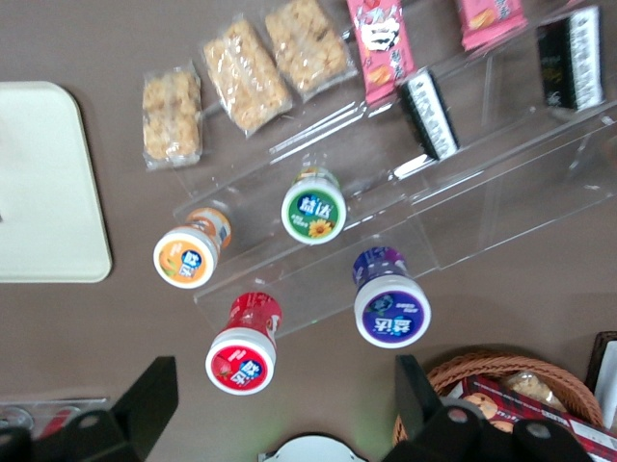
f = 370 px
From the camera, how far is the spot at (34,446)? 0.094 m from the camera.
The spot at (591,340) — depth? The depth is 0.536 m.
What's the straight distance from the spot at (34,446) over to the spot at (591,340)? Looks like 0.659 m.
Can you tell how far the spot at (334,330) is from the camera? I'd say 0.547 m.
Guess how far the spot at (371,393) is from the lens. Its depth is about 0.583 m.
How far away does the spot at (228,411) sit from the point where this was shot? I'd say 0.609 m.
